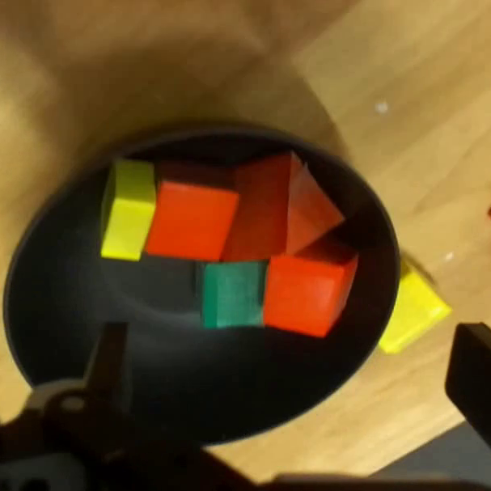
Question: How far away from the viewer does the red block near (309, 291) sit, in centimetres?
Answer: 27.1

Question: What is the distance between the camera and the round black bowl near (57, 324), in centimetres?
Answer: 29.4

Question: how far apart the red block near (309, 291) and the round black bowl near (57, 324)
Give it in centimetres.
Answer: 12.3

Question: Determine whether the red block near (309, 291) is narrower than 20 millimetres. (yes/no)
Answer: no

